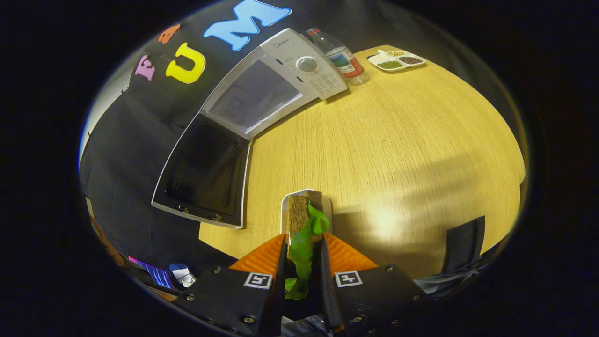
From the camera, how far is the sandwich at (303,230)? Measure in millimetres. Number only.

112

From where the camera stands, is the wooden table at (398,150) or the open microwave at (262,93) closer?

wooden table

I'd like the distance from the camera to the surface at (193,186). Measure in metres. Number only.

0.298

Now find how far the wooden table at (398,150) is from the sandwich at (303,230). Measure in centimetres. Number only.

18.9

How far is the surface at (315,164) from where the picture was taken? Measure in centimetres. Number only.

29.5

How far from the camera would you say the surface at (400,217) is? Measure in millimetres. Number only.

161

